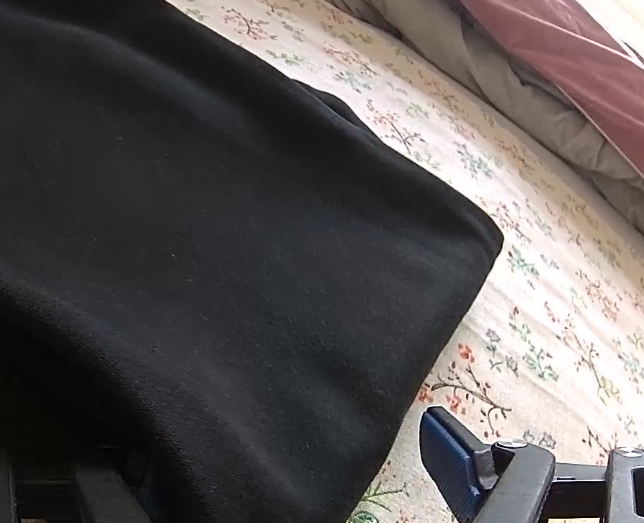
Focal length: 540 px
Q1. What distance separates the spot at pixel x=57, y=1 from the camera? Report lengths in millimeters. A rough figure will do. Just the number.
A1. 200

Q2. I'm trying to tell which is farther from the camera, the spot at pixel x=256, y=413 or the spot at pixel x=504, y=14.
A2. spot at pixel x=504, y=14

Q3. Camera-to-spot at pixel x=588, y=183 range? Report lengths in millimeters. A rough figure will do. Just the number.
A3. 662

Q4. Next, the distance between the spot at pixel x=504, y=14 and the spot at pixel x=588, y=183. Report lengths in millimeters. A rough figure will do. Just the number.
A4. 249

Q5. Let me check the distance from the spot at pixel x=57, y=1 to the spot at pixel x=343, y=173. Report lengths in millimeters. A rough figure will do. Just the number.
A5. 152

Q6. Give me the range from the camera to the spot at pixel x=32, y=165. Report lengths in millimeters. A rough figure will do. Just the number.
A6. 144

